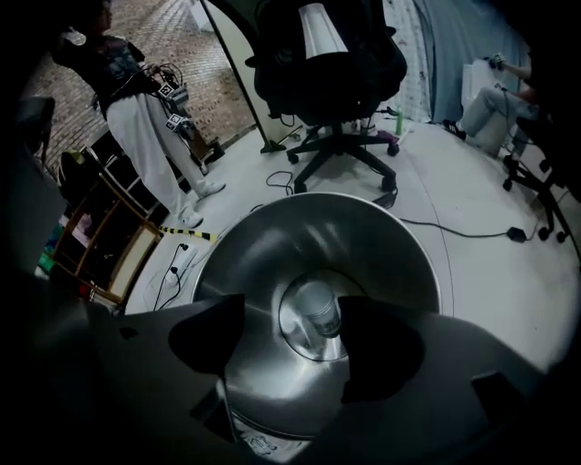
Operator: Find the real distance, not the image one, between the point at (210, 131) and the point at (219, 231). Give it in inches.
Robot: Estimated: 88.6 in.
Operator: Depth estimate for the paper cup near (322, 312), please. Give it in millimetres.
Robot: 209 mm, roughly.
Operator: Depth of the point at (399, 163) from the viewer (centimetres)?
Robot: The point at (399, 163) sits about 58.8 cm away.
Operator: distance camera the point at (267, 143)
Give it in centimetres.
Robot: 106.6 cm from the camera.
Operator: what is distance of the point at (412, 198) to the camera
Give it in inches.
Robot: I'd estimate 17.7 in.
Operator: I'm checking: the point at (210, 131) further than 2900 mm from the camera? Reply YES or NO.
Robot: NO.
